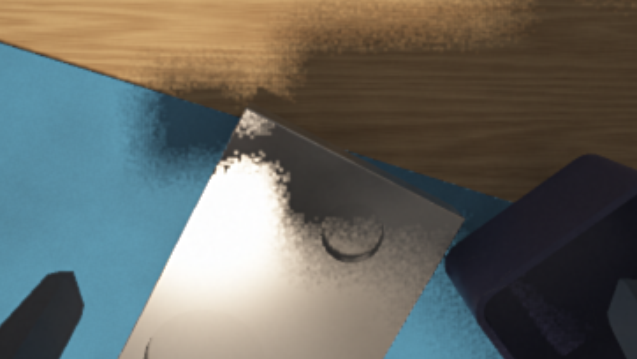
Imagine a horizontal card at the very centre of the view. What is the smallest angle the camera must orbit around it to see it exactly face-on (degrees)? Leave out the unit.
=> 15
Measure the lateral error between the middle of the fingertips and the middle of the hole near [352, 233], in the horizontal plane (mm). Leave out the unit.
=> 17
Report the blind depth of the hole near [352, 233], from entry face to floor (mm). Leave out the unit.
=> 4
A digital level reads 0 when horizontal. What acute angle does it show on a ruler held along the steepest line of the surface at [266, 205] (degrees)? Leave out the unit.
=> 0
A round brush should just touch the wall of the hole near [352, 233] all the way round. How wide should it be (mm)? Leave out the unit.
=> 20
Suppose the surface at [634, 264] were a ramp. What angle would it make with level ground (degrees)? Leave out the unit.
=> 0
